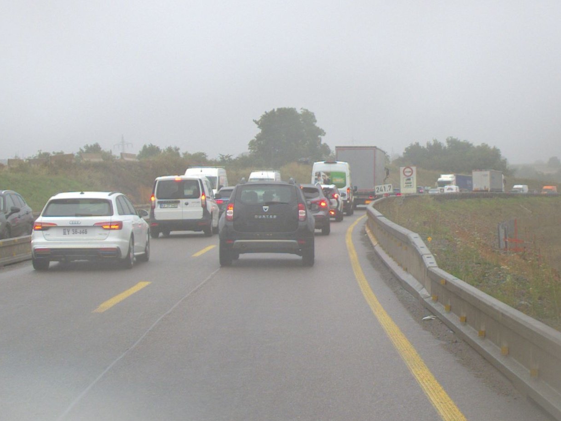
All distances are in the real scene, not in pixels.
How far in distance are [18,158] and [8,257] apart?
10.7 feet

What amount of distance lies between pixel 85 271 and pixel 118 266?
22.3 inches

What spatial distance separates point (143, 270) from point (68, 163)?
2.30 meters

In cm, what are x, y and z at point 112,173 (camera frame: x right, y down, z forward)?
(-293, -64, 2727)

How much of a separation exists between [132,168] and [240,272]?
9.29 ft

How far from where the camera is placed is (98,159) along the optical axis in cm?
2725

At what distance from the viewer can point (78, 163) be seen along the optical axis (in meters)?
27.2

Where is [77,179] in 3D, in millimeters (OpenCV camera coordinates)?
(-3530, -533, 27173)

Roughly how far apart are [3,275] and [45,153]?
2.22 metres

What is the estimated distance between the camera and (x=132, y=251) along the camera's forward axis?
2733 cm

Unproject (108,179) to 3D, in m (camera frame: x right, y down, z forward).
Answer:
(-3.00, -0.53, 27.23)

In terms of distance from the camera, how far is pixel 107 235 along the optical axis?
1070 inches

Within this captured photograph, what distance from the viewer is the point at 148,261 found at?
27.3 m

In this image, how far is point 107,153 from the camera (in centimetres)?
2714

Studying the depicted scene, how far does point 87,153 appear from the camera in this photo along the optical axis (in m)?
27.2

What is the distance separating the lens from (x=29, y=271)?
27132 millimetres

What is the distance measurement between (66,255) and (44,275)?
496 millimetres

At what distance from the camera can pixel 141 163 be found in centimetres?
2724
